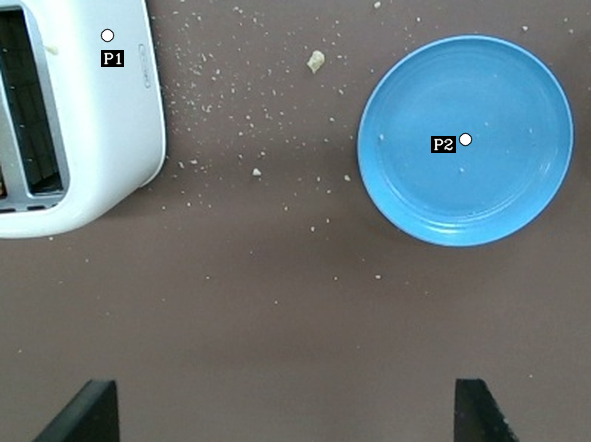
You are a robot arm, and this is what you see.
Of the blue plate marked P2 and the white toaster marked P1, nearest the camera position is the white toaster.
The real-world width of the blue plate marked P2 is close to 7.8 inches.
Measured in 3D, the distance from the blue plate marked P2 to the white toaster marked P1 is 12.8 inches.
